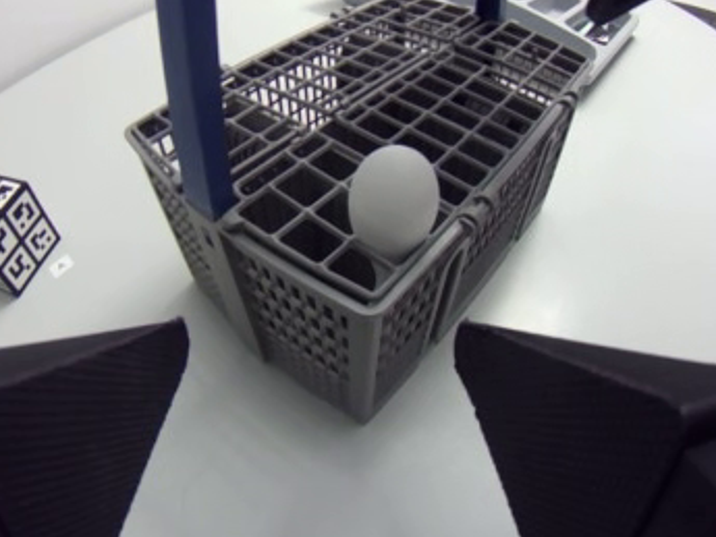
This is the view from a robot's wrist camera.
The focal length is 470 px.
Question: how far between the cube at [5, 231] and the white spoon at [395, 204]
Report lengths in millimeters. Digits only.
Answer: 269

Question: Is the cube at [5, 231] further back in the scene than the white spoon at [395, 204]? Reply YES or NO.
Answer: YES.

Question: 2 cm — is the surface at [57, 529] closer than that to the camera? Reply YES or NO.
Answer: NO.

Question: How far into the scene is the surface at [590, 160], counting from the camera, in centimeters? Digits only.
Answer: 36.0

